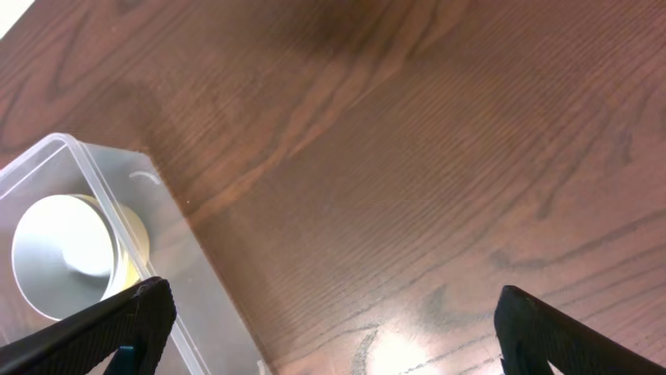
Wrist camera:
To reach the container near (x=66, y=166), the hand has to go left.
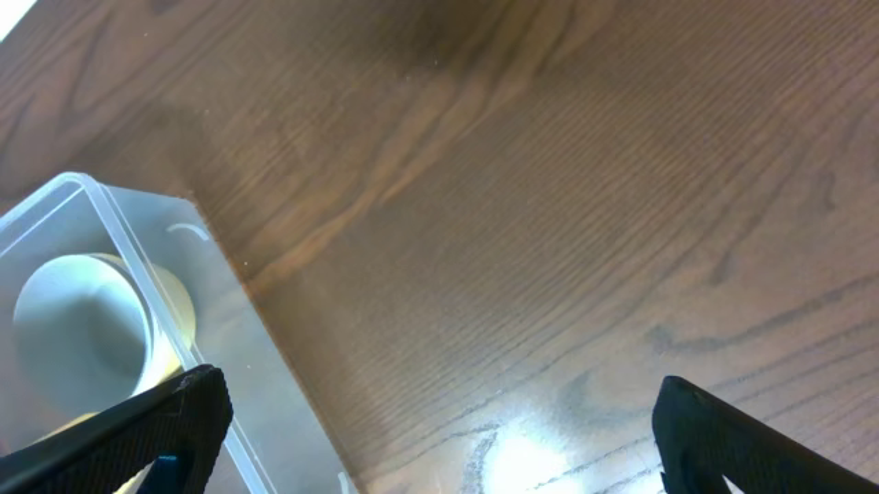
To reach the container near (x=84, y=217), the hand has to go left.
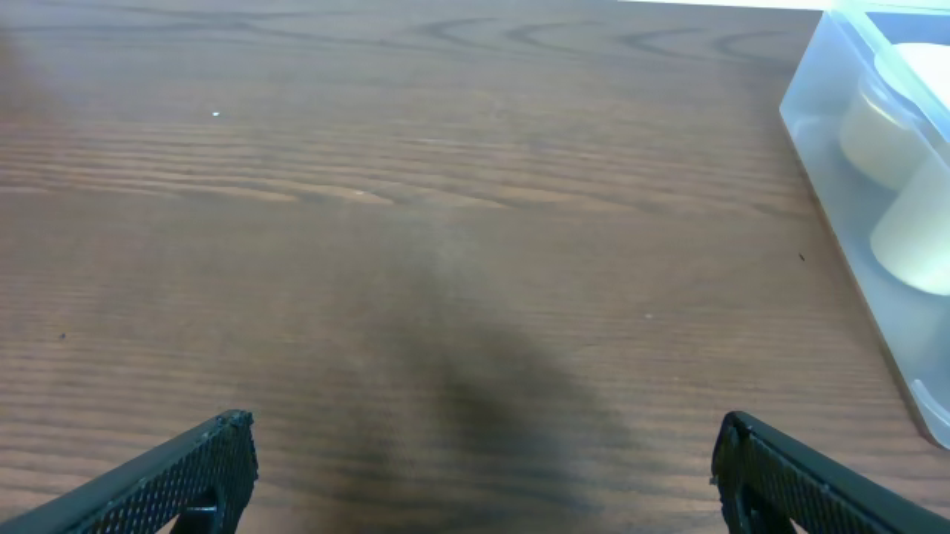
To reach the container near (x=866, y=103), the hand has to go right.
